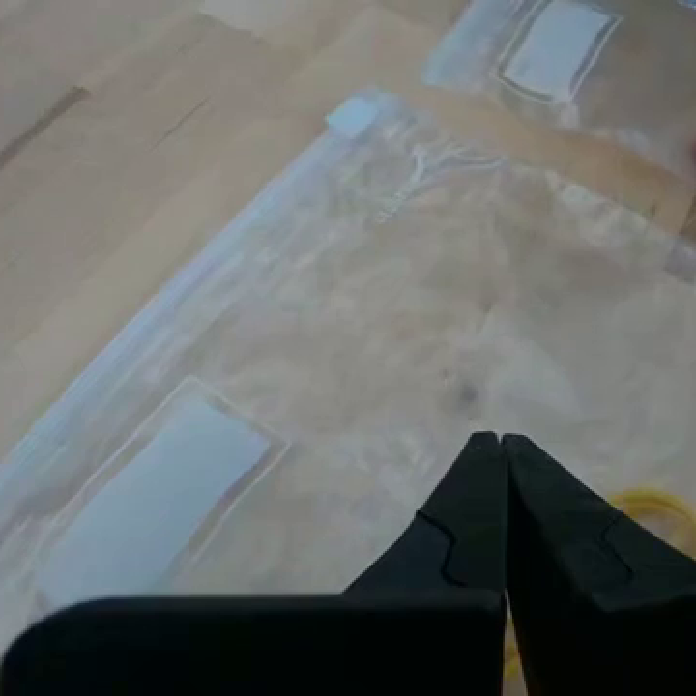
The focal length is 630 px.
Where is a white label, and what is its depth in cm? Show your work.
Pixel: (134, 528)
Opposite edges: (108, 481), (188, 543)
Apparent size = √((188 - 108)² + (543 - 481)²) = 101 px
True size ≈ 2.1 cm
Distance from the camera = focal length × true size / apparent size = 630 × 2.1 / 101 = 13.1 cm
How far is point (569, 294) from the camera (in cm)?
16.1
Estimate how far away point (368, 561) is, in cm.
12.3
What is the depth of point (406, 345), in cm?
14.8
